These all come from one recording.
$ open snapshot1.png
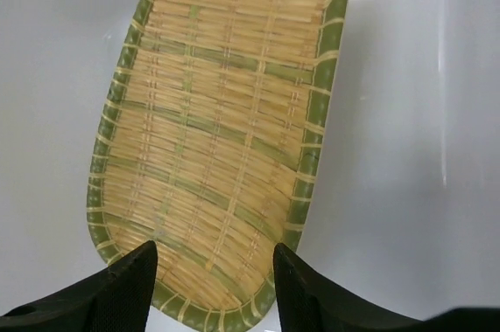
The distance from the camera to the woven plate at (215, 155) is 22.6 cm.
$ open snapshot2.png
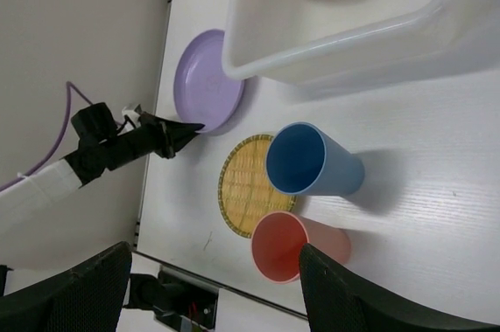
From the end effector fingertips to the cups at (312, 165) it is 34.5 cm.
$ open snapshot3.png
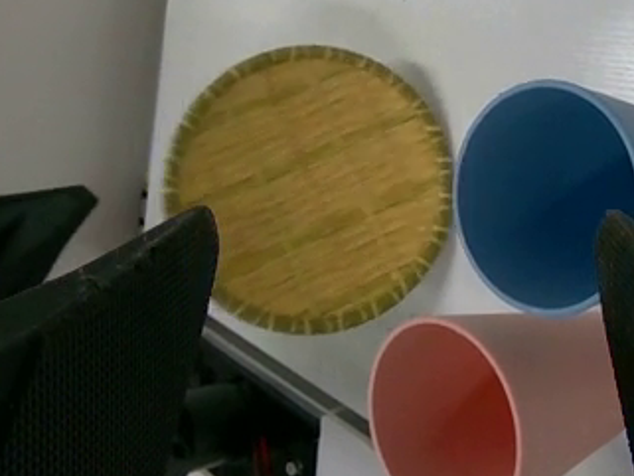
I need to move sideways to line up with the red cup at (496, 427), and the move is 3.6 cm to the right.
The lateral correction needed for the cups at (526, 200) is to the right.
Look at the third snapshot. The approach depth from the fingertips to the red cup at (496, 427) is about 4.8 cm.
